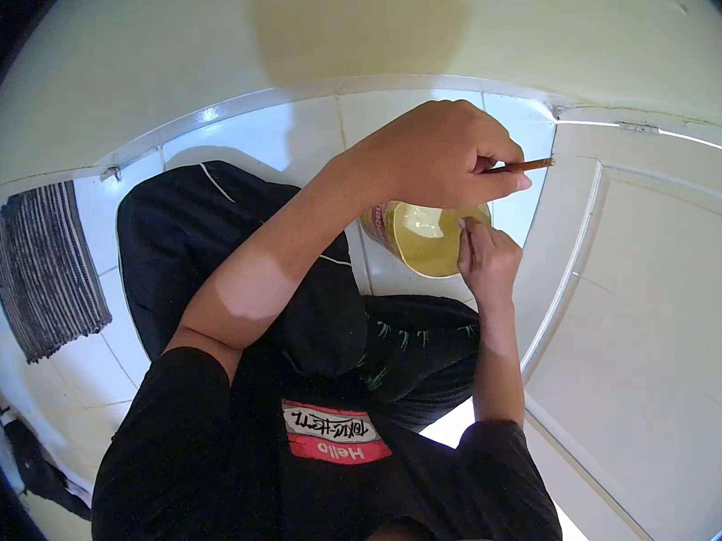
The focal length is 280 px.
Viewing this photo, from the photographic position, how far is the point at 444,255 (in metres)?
0.471

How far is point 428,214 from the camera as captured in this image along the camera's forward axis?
456 millimetres

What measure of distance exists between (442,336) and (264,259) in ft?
1.111

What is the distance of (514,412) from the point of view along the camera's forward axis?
354 millimetres

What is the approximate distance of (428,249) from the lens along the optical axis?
18.38 inches

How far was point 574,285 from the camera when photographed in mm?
459

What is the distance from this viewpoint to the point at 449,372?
17.82 inches

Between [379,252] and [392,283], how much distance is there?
0.062 m

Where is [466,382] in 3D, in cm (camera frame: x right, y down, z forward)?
(19.4, 20.8, 45.9)

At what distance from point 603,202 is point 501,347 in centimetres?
40.0

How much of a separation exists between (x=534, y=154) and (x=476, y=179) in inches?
20.93

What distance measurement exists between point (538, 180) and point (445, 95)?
1.079 feet

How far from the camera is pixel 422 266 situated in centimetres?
47.1

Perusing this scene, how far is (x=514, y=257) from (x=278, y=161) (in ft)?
1.214

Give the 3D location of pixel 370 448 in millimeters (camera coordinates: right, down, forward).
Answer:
(7, 201, 267)

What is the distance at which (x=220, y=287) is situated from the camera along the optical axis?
0.229m

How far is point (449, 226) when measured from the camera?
18.32 inches

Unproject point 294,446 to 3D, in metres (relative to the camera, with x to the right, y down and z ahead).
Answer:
(-0.067, 0.167, 0.222)
